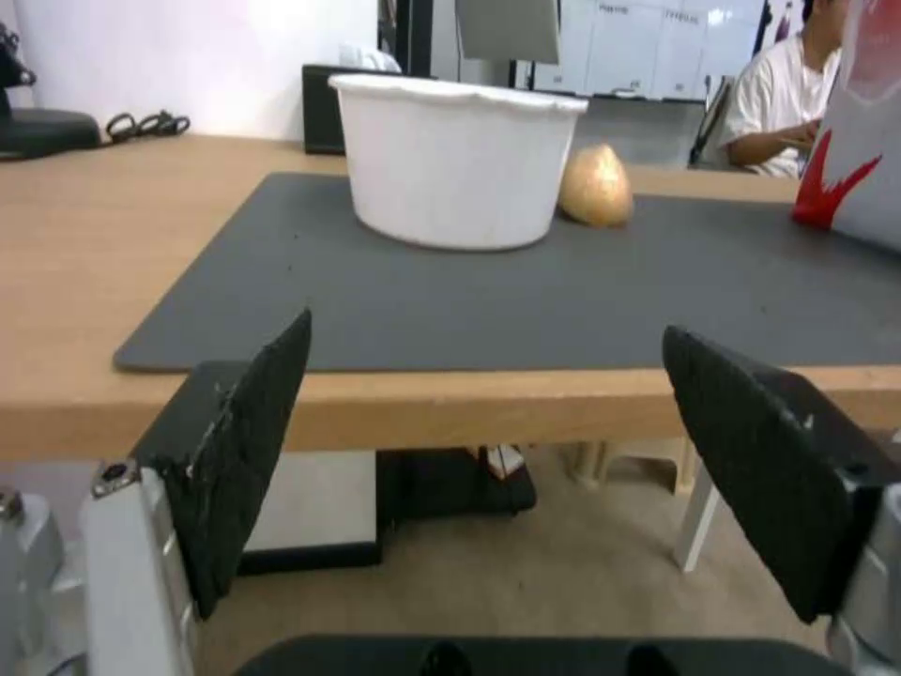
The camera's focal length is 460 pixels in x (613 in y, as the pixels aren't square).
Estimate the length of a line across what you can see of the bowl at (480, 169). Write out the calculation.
Actual size ≈ 18.5 cm
Opposite edges: (346, 154), (561, 178)
Apparent size = √((561 − 346)² + (178 − 154)²) = 216 px
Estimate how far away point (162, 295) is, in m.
0.285
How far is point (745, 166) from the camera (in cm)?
191.8
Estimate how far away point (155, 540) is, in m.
0.069
